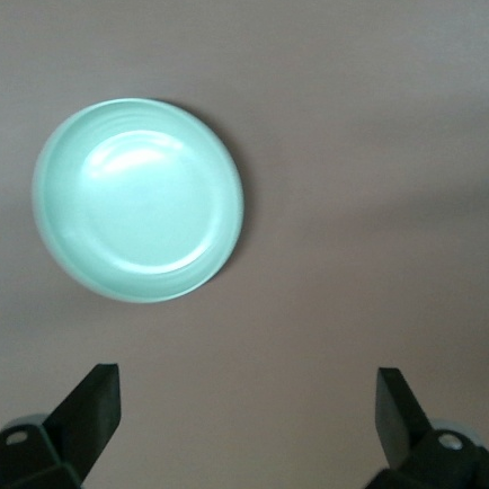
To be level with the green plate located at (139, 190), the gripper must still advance 0.29 m.
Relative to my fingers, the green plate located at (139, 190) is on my left.
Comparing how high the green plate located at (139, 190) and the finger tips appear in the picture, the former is higher.
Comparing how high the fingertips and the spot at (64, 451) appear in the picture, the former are higher.
